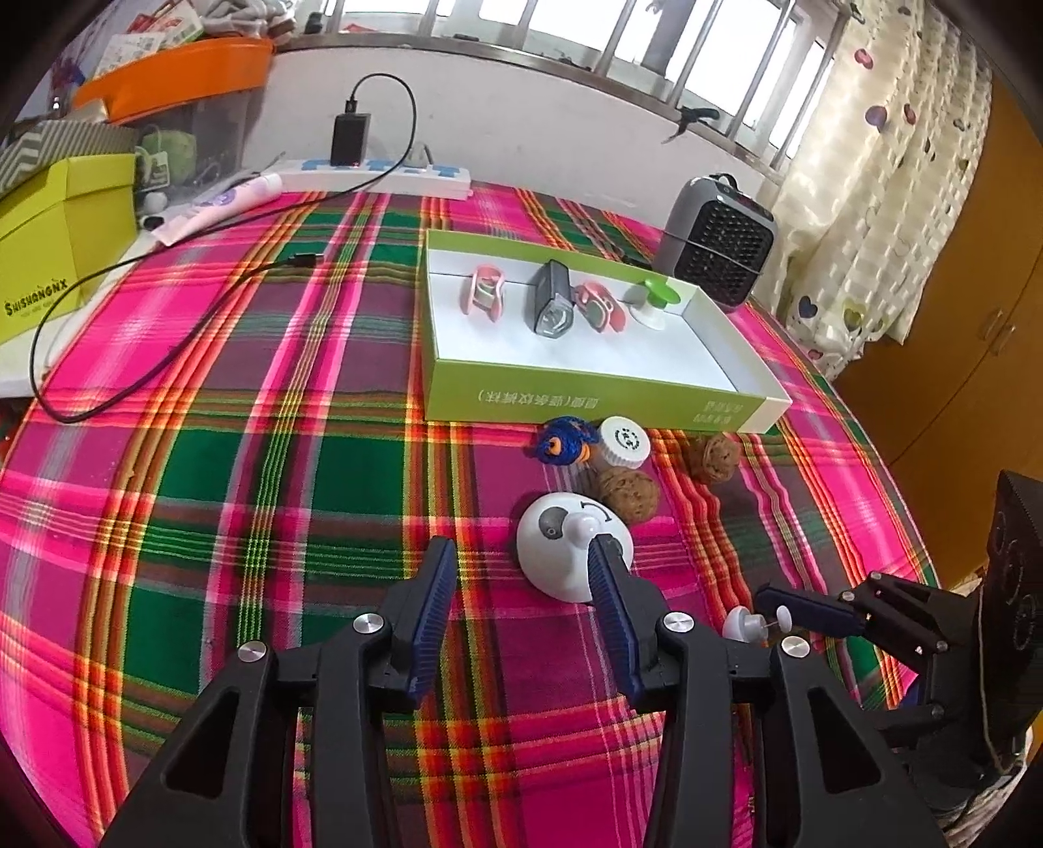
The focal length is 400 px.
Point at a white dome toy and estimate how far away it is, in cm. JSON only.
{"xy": [571, 545], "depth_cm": 13.9}
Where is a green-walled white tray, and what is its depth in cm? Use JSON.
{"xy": [587, 392], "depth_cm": 18.2}
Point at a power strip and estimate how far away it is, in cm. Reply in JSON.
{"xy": [443, 186], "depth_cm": 37.9}
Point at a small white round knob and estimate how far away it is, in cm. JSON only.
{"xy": [744, 625], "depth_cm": 13.8}
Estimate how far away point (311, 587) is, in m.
0.120
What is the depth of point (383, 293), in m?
0.235
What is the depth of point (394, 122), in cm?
42.9
